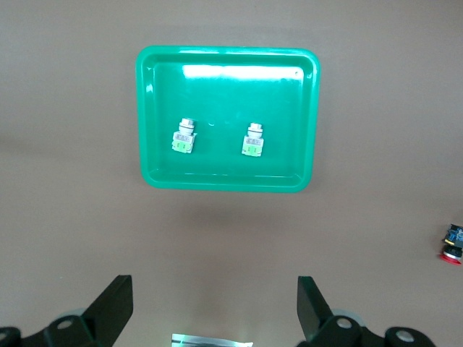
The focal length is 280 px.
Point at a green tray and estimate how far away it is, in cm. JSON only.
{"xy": [227, 88], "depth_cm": 53.6}
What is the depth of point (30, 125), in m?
0.564
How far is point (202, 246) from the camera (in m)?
0.617
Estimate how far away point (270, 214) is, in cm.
59.3
